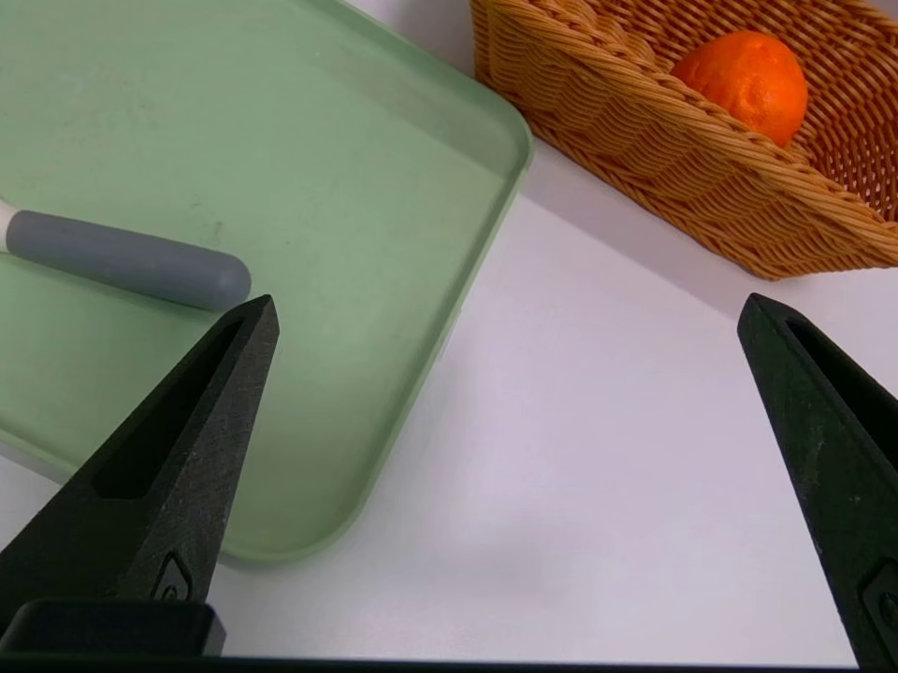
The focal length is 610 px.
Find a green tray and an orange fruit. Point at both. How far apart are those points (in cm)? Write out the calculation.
Green tray: at (243, 127), depth ~ 28.6 cm
Orange fruit: at (742, 68), depth ~ 30.5 cm
Offset across the image ~ 24.8 cm
Depth offset = 30.5 - 28.6 = 1.9 cm
Distance = sqrt(offset across the image**2 + depth offset**2) = sqrt(24.8**2 + 1.9**2) = 24.9 cm
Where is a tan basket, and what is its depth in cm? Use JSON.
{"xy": [846, 202], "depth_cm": 27.4}
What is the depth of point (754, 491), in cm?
30.0
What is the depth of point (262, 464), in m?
0.228
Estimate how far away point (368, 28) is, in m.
0.332
